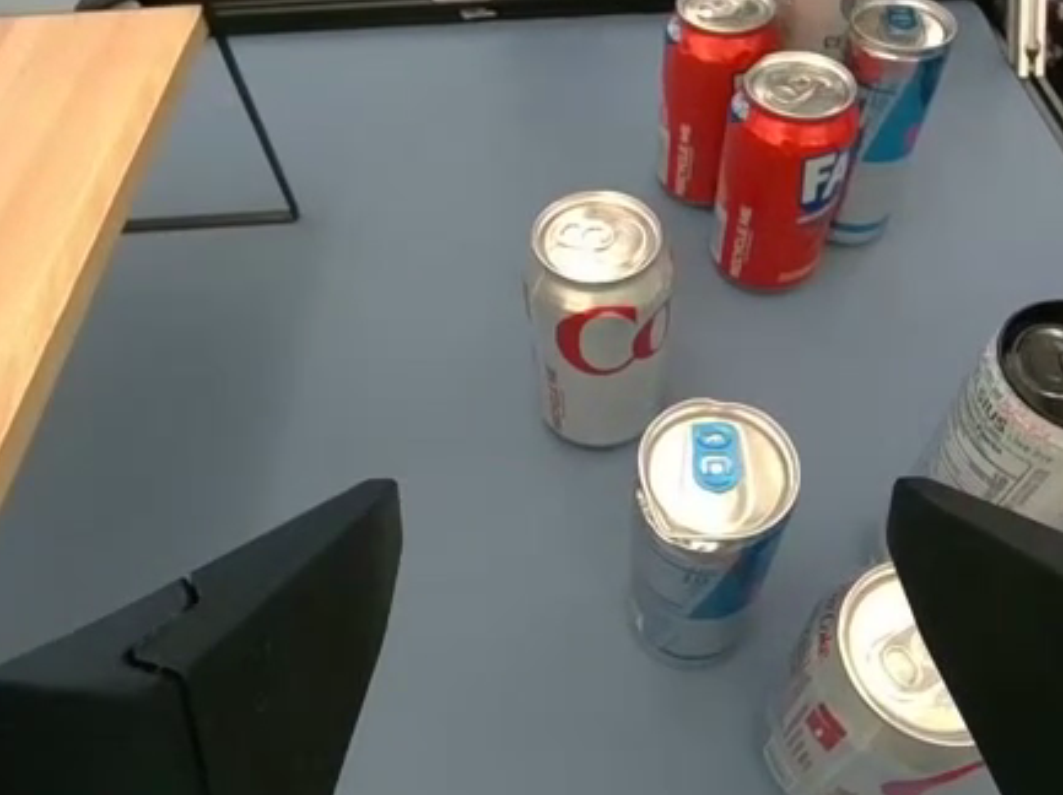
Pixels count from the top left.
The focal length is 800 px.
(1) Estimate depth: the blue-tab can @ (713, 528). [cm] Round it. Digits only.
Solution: 25
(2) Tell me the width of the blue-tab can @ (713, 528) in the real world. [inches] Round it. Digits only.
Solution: 2
